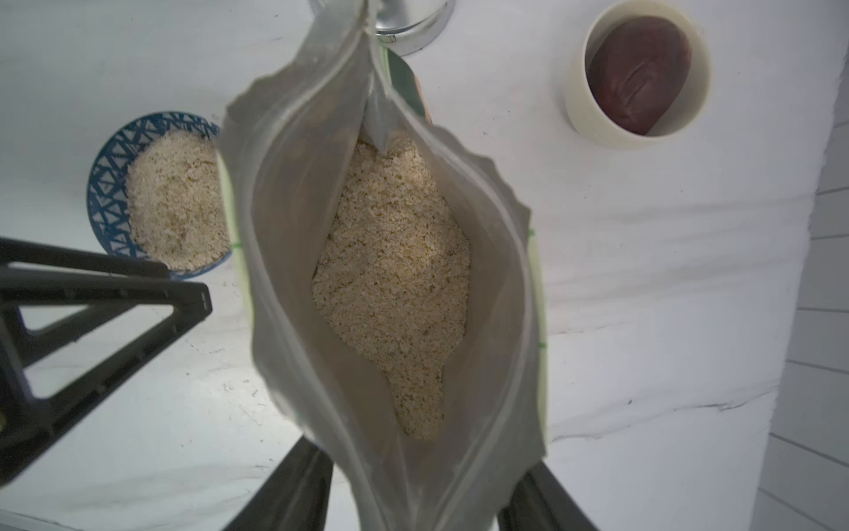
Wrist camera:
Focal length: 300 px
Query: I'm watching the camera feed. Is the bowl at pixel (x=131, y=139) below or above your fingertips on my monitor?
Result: Above.
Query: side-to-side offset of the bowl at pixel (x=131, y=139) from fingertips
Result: Left by 21.0 centimeters.
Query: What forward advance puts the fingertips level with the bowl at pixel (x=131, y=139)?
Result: Approx. 17.0 centimeters.
